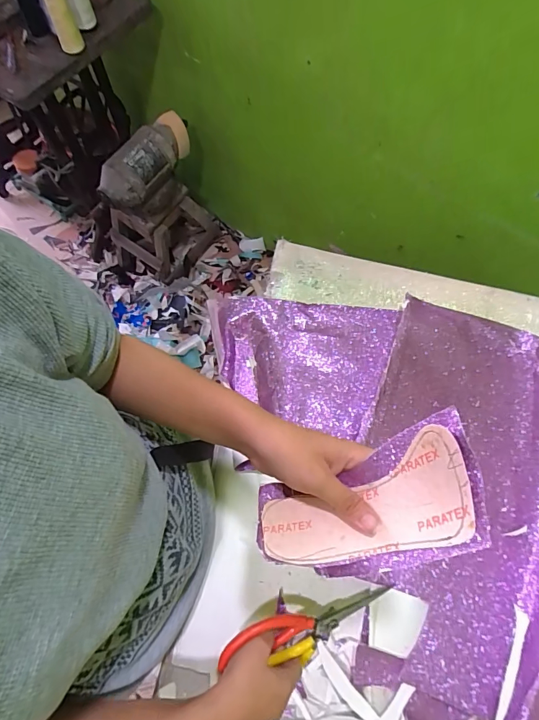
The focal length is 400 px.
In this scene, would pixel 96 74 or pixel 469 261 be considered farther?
pixel 96 74

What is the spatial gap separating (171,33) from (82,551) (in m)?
1.24

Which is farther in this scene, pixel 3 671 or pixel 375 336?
pixel 375 336

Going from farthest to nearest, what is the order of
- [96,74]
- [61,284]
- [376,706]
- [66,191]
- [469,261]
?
[66,191] → [96,74] → [469,261] → [376,706] → [61,284]

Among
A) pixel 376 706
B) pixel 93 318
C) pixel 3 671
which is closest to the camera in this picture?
pixel 3 671

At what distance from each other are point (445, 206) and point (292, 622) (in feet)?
2.85

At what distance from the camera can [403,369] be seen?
527 millimetres

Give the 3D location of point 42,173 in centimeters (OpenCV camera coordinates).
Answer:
(-82.9, -68.1, 142.8)

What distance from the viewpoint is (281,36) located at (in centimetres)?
90.1

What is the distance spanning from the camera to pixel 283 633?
445mm

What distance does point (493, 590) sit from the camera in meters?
0.49

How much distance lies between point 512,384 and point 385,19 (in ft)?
2.64

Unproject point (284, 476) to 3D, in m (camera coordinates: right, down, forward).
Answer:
(0.011, 0.089, 0.308)

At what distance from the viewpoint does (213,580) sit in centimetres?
49.2

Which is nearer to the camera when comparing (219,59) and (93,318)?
(93,318)

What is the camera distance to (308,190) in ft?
4.77

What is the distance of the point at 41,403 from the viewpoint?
23.3 centimetres

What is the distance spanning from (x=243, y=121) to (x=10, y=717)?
1379 mm

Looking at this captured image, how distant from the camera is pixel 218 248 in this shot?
1538mm

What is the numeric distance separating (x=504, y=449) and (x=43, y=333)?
0.56m

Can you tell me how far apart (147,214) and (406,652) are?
115.4 cm

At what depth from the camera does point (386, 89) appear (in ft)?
3.44

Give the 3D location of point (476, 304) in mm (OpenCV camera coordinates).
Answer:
(318, -86, 621)
